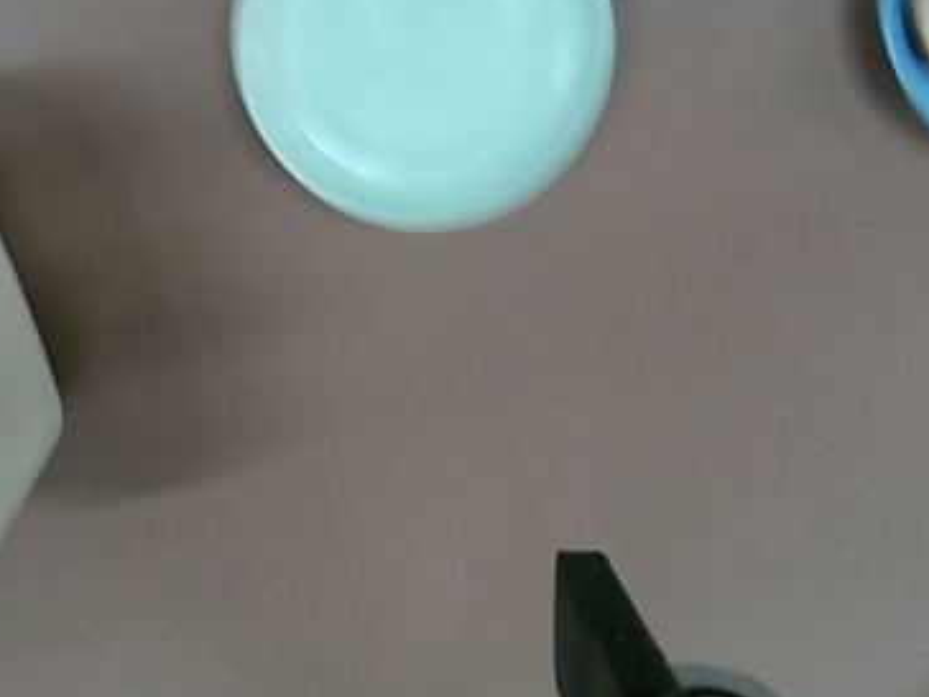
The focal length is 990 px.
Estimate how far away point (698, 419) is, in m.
0.609
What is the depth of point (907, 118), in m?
0.556
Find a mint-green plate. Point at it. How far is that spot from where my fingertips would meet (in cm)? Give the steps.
Where the fingertips would meet: pixel (270, 576), depth ≈ 16.4 cm
Mint-green plate: pixel (422, 14), depth ≈ 53.7 cm
Ahead = object depth - fingertip depth = 53.7 - 16.4 = 37.3 cm
Right of the fingertips ≈ 5.9 cm
Down from the fingertips ≈ -16.4 cm
Total distance = √(ahead² + right² + down²) = √(37.3² + 5.9² + (-16.4)²) = 41.2 cm
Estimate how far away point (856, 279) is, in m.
0.582
